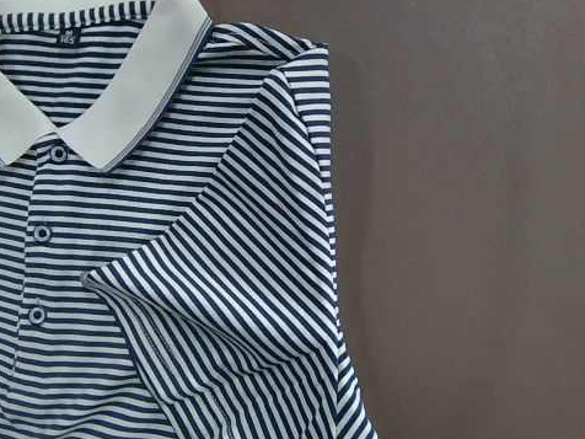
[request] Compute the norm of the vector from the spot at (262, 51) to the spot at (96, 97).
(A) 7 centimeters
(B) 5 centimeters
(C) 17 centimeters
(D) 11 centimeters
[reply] D
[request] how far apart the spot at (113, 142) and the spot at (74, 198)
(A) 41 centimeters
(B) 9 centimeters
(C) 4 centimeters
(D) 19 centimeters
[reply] C
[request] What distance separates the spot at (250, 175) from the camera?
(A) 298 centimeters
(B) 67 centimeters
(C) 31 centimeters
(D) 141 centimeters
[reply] C
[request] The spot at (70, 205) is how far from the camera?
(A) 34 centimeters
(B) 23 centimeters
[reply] A
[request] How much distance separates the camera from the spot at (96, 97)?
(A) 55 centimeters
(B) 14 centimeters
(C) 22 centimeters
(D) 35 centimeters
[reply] D
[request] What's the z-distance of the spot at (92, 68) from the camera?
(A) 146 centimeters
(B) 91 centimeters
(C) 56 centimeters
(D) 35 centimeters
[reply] D
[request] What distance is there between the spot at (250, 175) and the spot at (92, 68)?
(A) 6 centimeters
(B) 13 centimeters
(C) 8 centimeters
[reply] B
